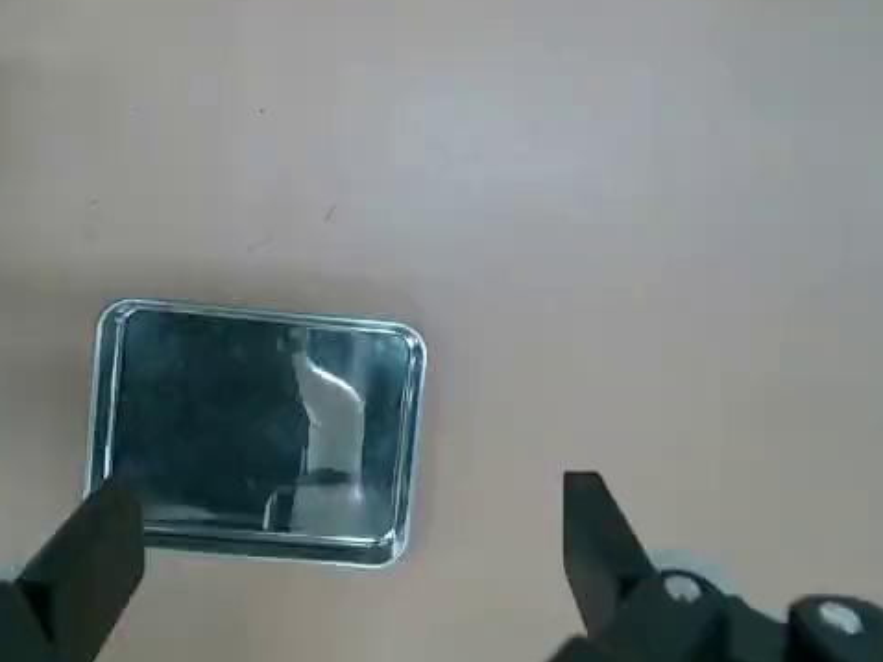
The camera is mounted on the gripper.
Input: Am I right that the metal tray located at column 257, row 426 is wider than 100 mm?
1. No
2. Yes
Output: 2
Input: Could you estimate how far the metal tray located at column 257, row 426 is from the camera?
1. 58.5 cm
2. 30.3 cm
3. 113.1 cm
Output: 1
